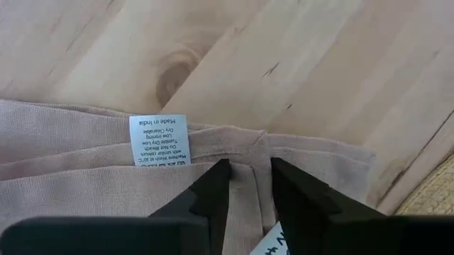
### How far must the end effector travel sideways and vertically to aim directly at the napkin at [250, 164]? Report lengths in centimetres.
0.0 cm right; 0.2 cm up.

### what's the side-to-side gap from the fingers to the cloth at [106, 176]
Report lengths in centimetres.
6.9 cm left.

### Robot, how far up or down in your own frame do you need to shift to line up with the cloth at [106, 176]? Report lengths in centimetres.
0.3 cm down.

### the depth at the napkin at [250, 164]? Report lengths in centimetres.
11.0 cm.

